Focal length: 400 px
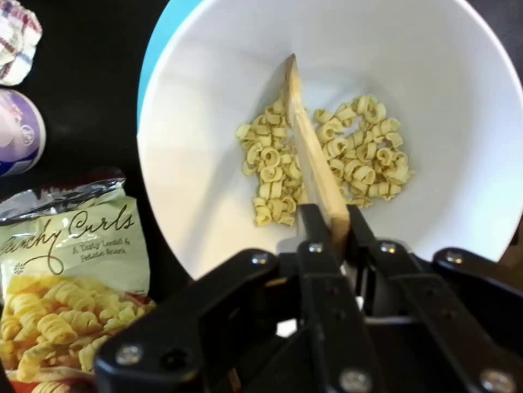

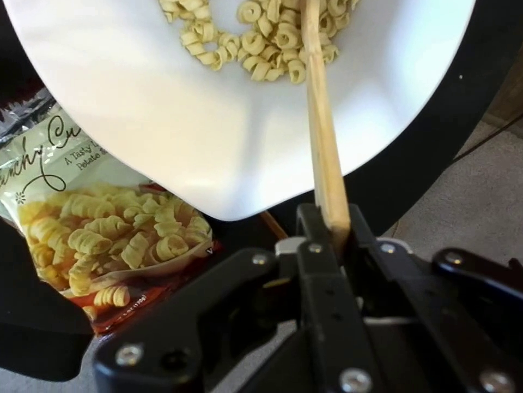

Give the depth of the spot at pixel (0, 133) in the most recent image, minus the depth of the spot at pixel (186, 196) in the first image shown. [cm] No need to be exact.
10 cm
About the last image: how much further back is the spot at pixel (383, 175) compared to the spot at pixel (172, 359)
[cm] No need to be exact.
38 cm
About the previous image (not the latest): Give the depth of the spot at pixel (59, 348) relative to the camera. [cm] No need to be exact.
48 cm
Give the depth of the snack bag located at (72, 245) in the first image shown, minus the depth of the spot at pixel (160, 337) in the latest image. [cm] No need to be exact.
37 cm
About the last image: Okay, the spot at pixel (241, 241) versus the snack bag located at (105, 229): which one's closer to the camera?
the snack bag located at (105, 229)
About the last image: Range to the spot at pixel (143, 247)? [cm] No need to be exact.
49 cm
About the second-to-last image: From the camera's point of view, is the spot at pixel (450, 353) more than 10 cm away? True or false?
false
